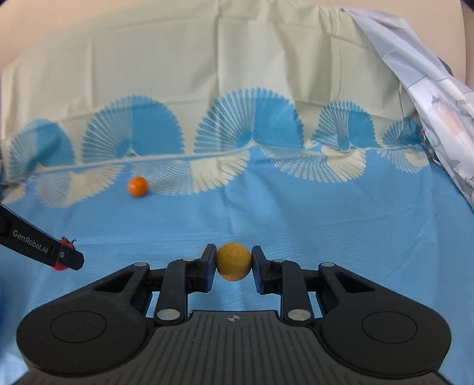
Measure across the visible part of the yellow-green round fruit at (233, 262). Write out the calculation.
Actual span ≈ 2.4 cm
Endpoints: (233, 242), (233, 281)
Span in the image = 281 - 242 = 39 px
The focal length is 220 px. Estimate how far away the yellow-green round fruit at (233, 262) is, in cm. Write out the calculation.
Depth = focal length · actual span / span in the image = 220 · 2.4 / 39 = 13.5 cm
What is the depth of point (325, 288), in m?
0.079
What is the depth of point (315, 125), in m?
0.508
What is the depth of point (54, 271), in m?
0.236
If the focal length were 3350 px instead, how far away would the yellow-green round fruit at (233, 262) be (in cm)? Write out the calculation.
Depth = focal length · actual span / span in the image = 3350 · 2.4 / 39 = 206.2 cm
